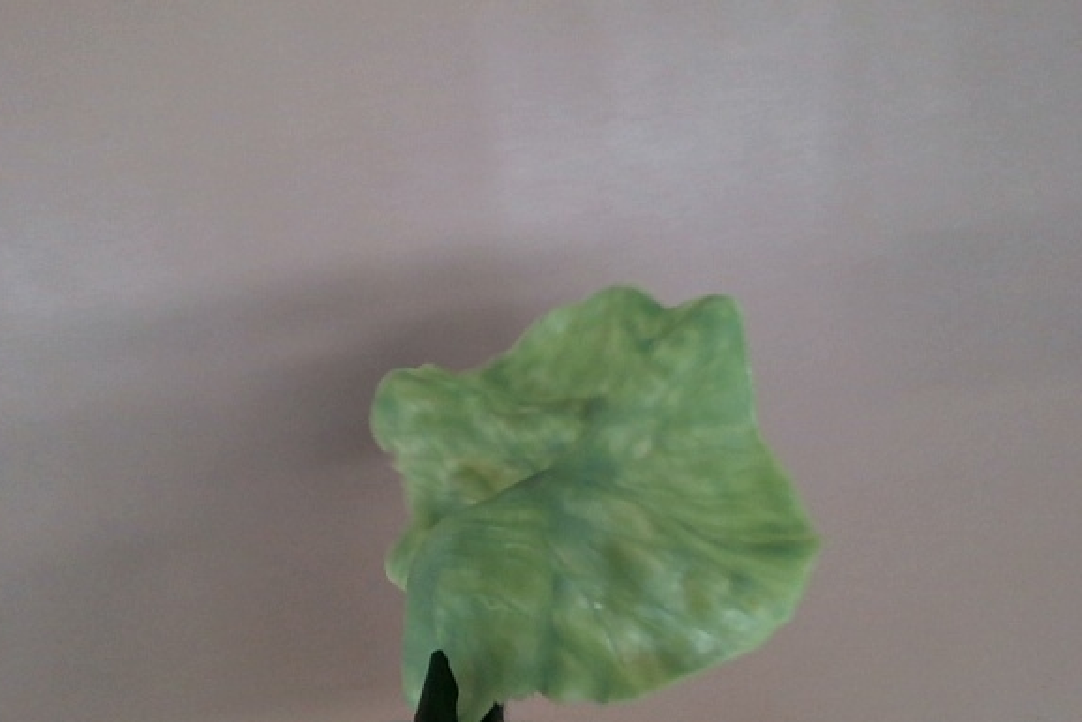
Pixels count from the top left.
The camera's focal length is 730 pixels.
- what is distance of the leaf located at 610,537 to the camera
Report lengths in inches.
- Roughly 5.9 in.
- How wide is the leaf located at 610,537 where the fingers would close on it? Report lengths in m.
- It measures about 0.092 m.
